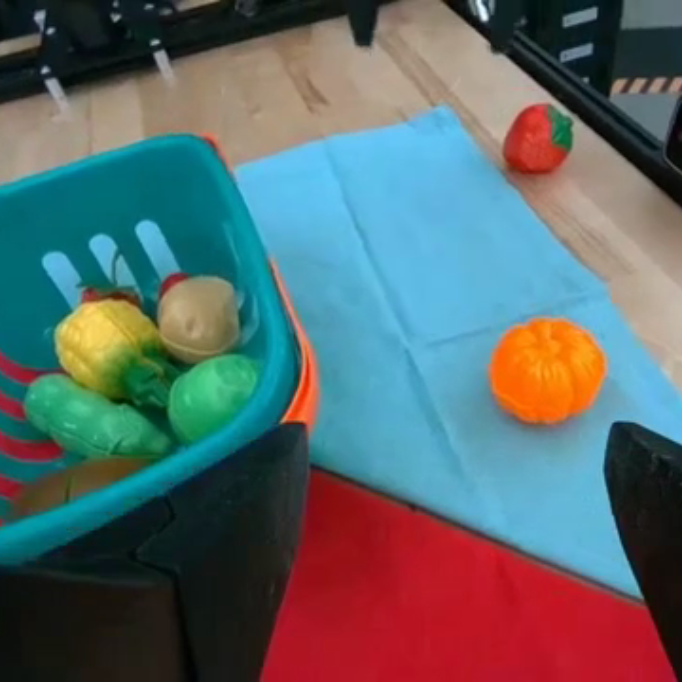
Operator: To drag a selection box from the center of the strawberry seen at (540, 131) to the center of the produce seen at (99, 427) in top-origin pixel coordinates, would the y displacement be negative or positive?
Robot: Positive
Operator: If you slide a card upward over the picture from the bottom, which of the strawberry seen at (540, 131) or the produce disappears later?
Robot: The strawberry
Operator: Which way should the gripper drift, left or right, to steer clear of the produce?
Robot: Right
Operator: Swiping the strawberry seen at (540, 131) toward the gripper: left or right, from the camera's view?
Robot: Left
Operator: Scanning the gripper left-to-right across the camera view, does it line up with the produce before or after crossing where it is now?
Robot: Before
